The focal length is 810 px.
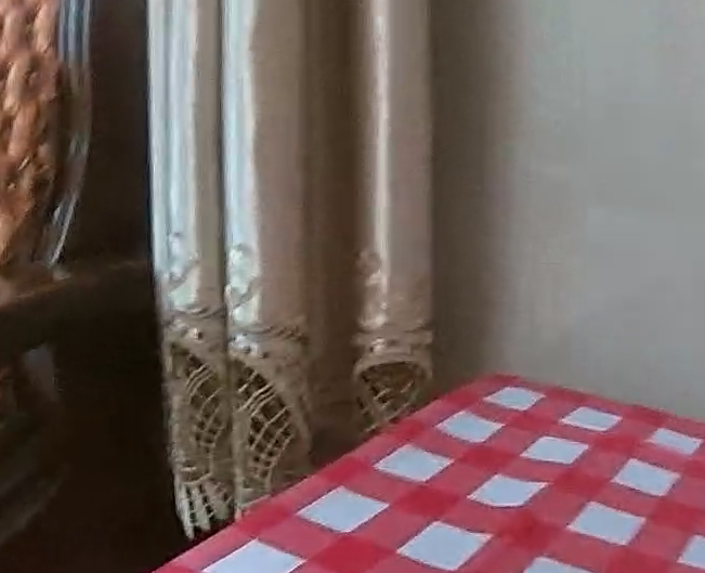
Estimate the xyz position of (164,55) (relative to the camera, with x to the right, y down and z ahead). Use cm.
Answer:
(-13.8, -17.8, 58.2)

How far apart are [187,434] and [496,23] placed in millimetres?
390

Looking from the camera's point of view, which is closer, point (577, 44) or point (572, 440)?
point (572, 440)

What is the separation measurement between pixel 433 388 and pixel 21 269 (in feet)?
1.187

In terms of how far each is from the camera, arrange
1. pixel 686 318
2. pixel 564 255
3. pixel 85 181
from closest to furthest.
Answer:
pixel 686 318 < pixel 564 255 < pixel 85 181

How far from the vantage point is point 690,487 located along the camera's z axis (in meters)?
0.399

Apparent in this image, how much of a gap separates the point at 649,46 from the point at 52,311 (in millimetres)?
472

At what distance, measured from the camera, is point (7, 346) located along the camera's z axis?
1.810ft

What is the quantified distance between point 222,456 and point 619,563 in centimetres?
34.0

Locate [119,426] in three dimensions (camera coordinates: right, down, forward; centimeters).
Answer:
(-19.5, 11.2, 65.2)

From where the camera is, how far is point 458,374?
650 millimetres

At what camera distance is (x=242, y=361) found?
0.559 meters

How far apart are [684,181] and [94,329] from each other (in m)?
0.460

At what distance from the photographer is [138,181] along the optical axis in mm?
672

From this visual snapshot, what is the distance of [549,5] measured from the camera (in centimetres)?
56.1

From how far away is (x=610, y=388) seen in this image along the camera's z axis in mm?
576

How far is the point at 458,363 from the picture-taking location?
2.133 feet

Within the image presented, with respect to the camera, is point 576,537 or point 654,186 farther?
point 654,186

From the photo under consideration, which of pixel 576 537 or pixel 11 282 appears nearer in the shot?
pixel 576 537

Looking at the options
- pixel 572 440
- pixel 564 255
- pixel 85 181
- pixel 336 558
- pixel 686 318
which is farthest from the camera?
pixel 85 181

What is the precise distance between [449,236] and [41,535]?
1.348 ft

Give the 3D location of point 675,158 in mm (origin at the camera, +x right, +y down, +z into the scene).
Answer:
(219, -96, 525)

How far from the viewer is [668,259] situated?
53.8 centimetres
